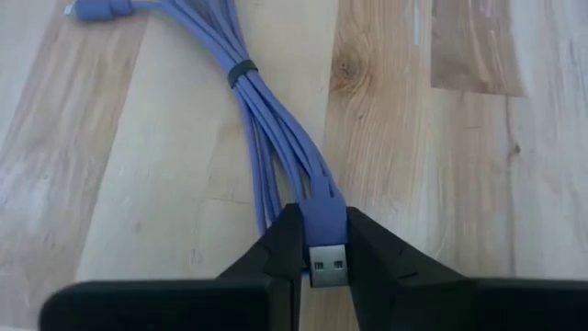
Question: Pick the nearer of the spot at pixel (415, 81) and the spot at pixel (520, 241).
Answer: spot at pixel (520, 241)

Question: i need the depth for the spot at pixel (13, 205)
In meters, please. No need to be exact.
Answer: 0.11

Question: What distance separates the spot at pixel (457, 27) from the camera? In meters, please. No need to be exact.
Answer: 0.12

Question: is the camera less than 0.18 m away from the spot at pixel (573, 233)
Return a boolean.
Answer: True

Question: Estimate depth: the spot at pixel (524, 54). In meters, please. No need to be exact.
Answer: 0.12

Question: Estimate the distance that separates the spot at pixel (457, 27) and the spot at pixel (524, 54). In meters, please. No need to be exact.
Answer: 0.03

